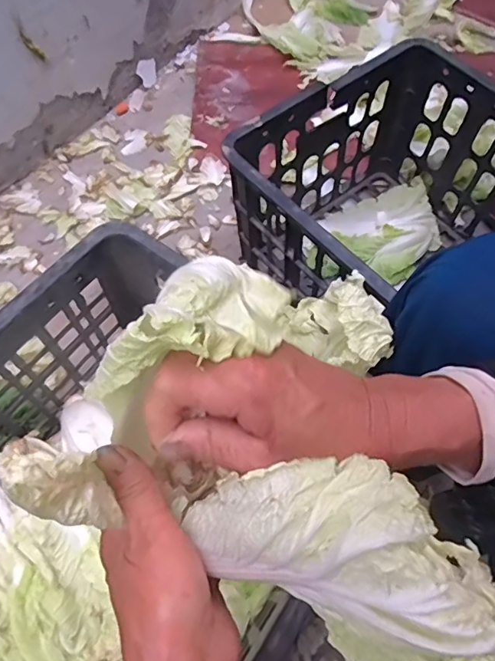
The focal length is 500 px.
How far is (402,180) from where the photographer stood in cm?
92.0

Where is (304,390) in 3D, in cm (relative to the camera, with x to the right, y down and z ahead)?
(2.5, 2.6, 22.2)

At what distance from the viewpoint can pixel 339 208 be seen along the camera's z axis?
0.884 m

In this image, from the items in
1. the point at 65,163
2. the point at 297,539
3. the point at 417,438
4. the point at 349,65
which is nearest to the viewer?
the point at 297,539

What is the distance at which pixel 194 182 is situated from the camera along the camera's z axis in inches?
35.86

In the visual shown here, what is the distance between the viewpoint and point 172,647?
22.5cm

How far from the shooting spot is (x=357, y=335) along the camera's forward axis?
277 millimetres

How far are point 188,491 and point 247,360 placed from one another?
0.393ft

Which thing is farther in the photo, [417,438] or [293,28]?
[293,28]

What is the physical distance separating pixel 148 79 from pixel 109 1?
16.2cm

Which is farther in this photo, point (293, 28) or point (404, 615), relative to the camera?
point (293, 28)

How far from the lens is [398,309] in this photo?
1.266ft

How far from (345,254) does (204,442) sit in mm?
353

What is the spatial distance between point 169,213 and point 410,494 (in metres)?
0.759

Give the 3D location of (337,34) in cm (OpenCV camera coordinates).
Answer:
(21.1, -69.2, 114.0)

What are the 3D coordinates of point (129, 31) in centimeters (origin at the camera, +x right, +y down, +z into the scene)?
(-23.0, -58.0, 95.9)

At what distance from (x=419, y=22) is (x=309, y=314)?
1145 millimetres

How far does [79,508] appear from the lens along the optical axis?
0.225 meters

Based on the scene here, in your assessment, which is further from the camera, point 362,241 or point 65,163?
point 65,163

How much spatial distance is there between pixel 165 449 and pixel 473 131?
0.701 meters

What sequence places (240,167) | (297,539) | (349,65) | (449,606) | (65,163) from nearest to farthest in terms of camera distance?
1. (449,606)
2. (297,539)
3. (240,167)
4. (65,163)
5. (349,65)

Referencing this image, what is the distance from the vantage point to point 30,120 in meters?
0.867

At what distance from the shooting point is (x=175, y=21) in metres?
1.038
